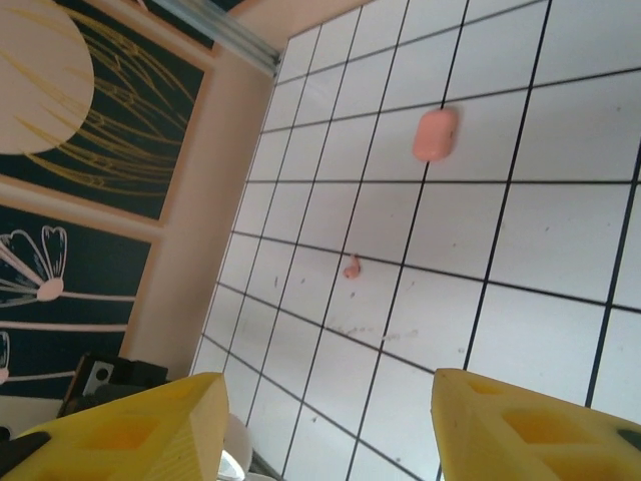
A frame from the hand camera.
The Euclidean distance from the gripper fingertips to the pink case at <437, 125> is 41.0 cm.
